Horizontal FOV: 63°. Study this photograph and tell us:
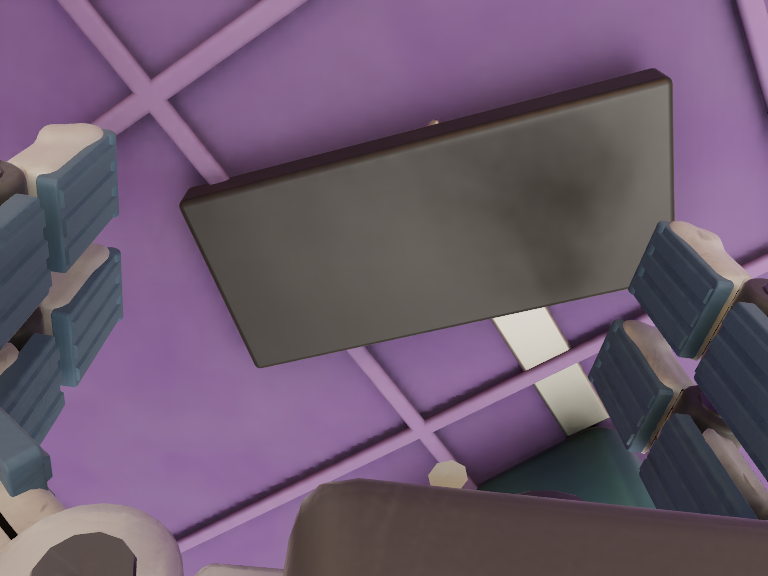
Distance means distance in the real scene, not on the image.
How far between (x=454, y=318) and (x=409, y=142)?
0.184 feet

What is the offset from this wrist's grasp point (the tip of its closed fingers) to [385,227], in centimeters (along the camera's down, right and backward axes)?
(-1.2, 0.1, -2.2)

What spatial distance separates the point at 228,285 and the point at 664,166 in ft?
0.404

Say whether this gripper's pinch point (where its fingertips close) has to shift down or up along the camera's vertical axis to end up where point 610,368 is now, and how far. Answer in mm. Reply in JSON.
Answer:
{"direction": "down", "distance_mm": 25}

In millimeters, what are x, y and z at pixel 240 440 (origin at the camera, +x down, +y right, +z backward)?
(56, -52, -229)

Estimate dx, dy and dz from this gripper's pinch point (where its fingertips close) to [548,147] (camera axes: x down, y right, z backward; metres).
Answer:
(-0.031, 0.042, -0.010)

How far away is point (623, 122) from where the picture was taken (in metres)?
0.157

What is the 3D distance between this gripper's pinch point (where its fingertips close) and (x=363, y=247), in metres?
0.026

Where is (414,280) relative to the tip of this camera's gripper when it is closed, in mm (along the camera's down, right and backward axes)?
(3, 9, -31)

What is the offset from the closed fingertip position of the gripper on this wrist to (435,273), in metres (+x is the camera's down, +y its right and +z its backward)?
(0.001, 0.015, -0.030)

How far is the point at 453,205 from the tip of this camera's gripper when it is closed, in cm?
3.2

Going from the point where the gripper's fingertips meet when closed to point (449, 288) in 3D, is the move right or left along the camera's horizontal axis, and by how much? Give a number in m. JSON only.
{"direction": "right", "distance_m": 0.019}

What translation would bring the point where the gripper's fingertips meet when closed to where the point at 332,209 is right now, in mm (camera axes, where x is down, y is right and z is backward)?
(-16, -13, -19)

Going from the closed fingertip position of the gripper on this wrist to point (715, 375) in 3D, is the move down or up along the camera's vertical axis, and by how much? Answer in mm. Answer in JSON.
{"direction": "down", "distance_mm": 21}

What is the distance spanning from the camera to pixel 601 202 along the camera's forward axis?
16.8 centimetres

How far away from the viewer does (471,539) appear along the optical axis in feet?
0.102

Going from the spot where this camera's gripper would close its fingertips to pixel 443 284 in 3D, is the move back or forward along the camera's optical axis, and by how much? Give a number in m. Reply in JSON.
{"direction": "forward", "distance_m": 0.032}

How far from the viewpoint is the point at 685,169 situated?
0.183 m

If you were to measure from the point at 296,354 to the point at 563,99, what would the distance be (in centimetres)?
10.6

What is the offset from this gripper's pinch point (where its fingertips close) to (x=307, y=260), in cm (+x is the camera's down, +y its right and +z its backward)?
(-0.3, -2.1, -2.7)
